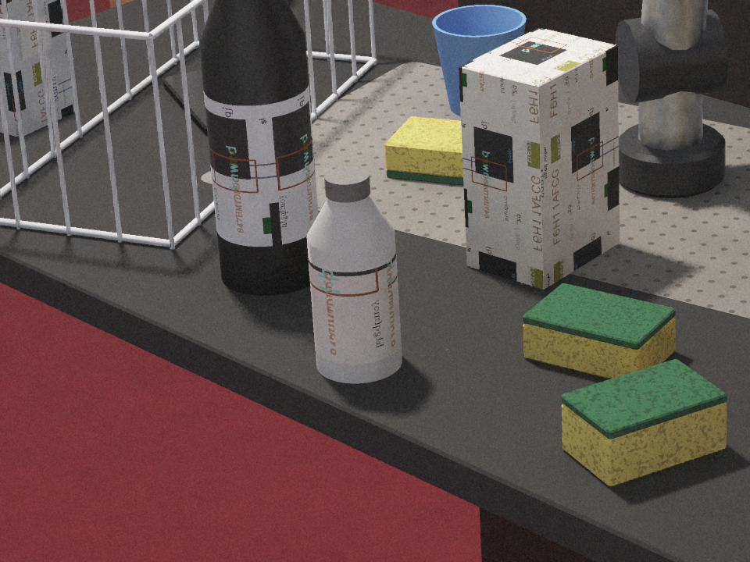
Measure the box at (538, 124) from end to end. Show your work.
True size ~ 19.4 cm
Edges: (537, 28), (541, 289)
Apparent size = sqrt((541 - 537)**2 + (289 - 28)**2) = 261 px
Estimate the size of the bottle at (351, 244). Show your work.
True size ~ 14.8 cm
Edges: (346, 166), (360, 383)
Apparent size = sqrt((360 - 346)**2 + (383 - 166)**2) = 217 px
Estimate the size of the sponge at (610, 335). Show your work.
True size ~ 10.6 cm
Edges: (522, 316), (674, 350)
Apparent size = sqrt((674 - 522)**2 + (350 - 316)**2) = 156 px
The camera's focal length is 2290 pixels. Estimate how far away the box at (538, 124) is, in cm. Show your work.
Depth = focal length * true size / apparent size = 2290 * 19.4 / 261 = 170.2 cm
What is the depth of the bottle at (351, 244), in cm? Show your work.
Depth = focal length * true size / apparent size = 2290 * 14.8 / 217 = 156.2 cm
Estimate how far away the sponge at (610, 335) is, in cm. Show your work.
Depth = focal length * true size / apparent size = 2290 * 10.6 / 156 = 155.6 cm
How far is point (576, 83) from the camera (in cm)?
162.4
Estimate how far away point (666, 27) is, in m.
1.737
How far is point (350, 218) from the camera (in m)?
1.508
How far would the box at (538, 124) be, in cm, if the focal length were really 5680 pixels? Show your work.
Depth = focal length * true size / apparent size = 5680 * 19.4 / 261 = 422.2 cm
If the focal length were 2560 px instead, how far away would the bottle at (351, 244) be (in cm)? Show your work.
Depth = focal length * true size / apparent size = 2560 * 14.8 / 217 = 174.6 cm
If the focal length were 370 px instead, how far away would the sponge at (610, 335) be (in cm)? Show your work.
Depth = focal length * true size / apparent size = 370 * 10.6 / 156 = 25.1 cm
